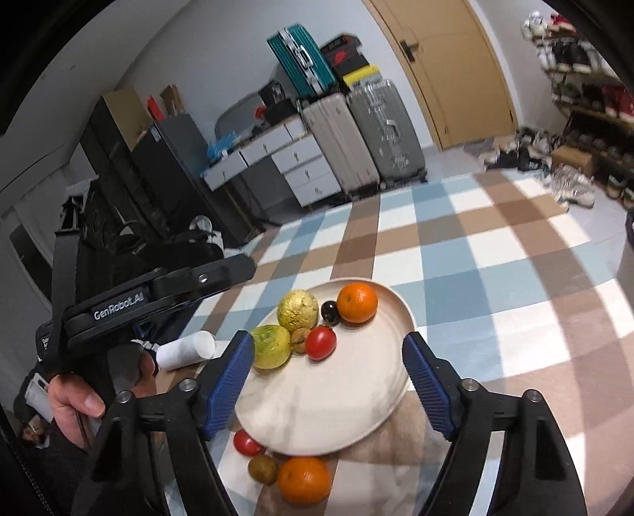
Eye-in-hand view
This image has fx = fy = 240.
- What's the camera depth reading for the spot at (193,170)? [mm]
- 1793 mm
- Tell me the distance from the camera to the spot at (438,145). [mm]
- 1837 mm
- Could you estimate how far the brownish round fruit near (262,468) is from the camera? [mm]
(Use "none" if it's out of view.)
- 154 mm
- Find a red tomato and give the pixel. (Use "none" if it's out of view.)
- (321,342)
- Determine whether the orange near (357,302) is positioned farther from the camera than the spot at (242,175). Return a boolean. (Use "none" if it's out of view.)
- False
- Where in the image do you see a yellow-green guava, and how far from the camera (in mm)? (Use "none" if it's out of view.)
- (270,345), 241 mm
